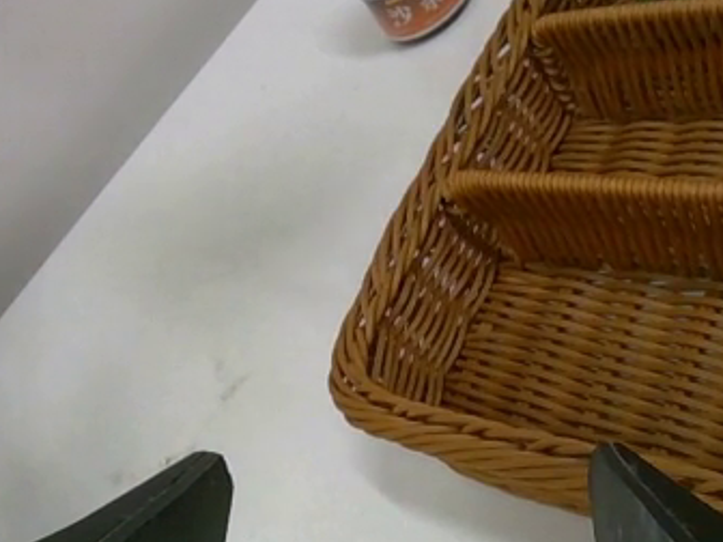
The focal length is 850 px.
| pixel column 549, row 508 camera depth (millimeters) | 295 |
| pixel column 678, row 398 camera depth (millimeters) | 283 |
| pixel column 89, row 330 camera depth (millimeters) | 565 |
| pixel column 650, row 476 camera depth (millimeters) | 116 |
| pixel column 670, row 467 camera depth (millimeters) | 219 |
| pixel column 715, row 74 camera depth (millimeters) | 331 |
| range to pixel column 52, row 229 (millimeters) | 725 |
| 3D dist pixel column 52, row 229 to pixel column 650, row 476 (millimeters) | 679 |
